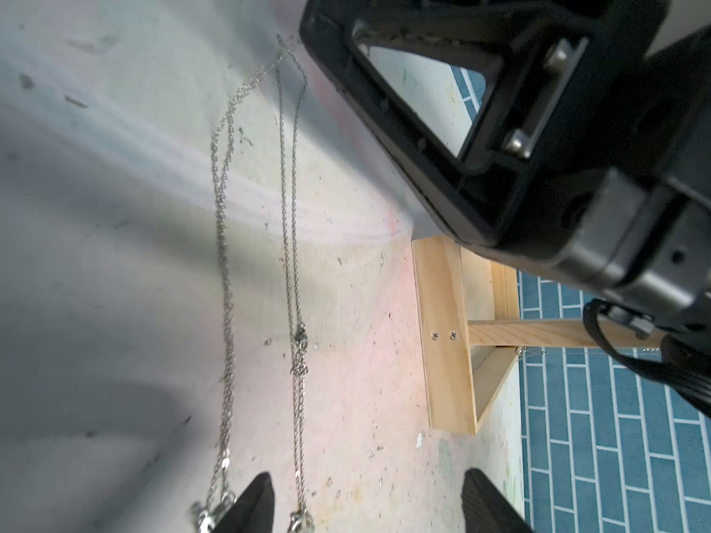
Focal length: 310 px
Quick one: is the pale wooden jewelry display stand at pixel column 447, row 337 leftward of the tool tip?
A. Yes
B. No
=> B
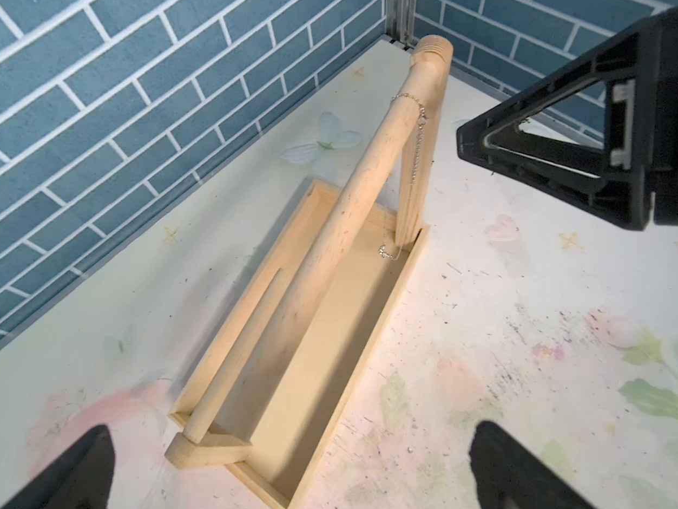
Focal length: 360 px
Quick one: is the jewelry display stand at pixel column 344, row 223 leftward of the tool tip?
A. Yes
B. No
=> B
